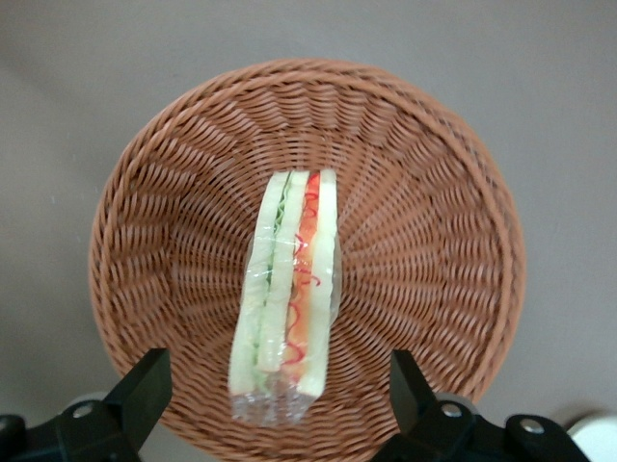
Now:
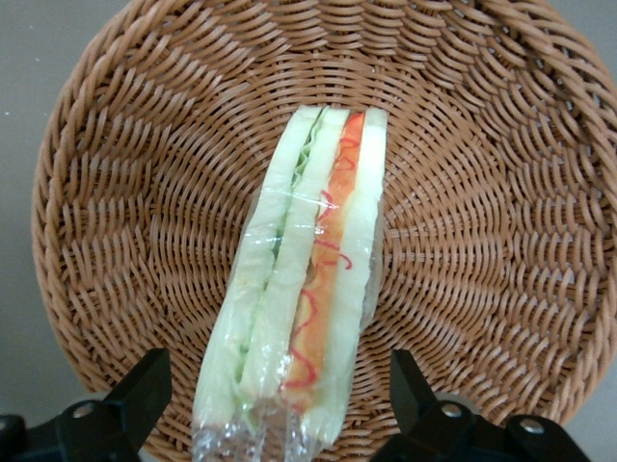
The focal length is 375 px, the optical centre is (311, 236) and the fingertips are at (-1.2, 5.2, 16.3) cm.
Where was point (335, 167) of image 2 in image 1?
[303, 216]
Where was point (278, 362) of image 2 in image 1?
[279, 349]
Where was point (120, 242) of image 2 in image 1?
[151, 285]
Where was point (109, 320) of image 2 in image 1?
[149, 346]
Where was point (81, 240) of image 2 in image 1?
[124, 288]
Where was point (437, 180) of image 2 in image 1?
[380, 212]
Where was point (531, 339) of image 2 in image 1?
[466, 318]
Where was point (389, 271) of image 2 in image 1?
[355, 283]
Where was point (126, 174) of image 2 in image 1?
[151, 235]
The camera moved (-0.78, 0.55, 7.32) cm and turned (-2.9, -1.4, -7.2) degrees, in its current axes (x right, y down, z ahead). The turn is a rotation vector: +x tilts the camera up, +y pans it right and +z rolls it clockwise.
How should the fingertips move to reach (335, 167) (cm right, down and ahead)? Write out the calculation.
Match in image 1: (303, 216)
Lens distortion: small
With the camera's turn undone = (303, 216) rotated by (2.9, 1.4, 7.2) degrees = (316, 197)
Disparity in y = 197 - 167 = 30 px
Pixels from centre = 197 - 236 = -39 px
Depth = (focal length · move down - pixels from centre · move ahead) / disparity = (375 · 0.55 - (-39) · 7.32) / 30 = (206.25 - (-285.48)) / 30 = 491.73 / 30 = 16.4 cm
Right of the camera = (x - centre x) · depth / focal length = (335 - 311) · 16.4 / 375 = 1.0 cm
Down from the camera = (y - centre y) · depth / focal length = (167 - 236) · 16.4 / 375 = -3.0 cm
From the fingertips = (right, down, depth) - fingertips = (1.0, -3.0, 16.4) - (-1.2, 5.2, 16.3) = (2.2, -8.2, 0.1) cm
Would the fingertips close on that exact spot? no
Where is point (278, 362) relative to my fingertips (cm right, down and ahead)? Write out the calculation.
Match in image 1: (279, 349)
Lens distortion: small
With the camera's turn undone = (279, 349) rotated by (2.9, 1.4, 7.2) degrees = (276, 324)
Disparity in y = 324 - 362 = -38 px
Pixels from centre = 324 - 236 = 88 px
Depth = (focal length · move down - pixels from centre · move ahead) / disparity = (375 · 0.55 - 88 · 7.32) / (-38) = (206.25 - 644.16) / (-38) = -437.91 / (-38) = 11.5 cm
Right of the camera = (x - centre x) · depth / focal length = (278 - 311) · 11.5 / 375 = -1.0 cm
Down from the camera = (y - centre y) · depth / focal length = (362 - 236) · 11.5 / 375 = 3.9 cm
From the fingertips = (right, down, depth) - fingertips = (-1.0, 3.9, 11.5) - (-1.2, 5.2, 16.3) = (0.2, -1.3, -4.8) cm
Would the fingertips close on that exact spot? no
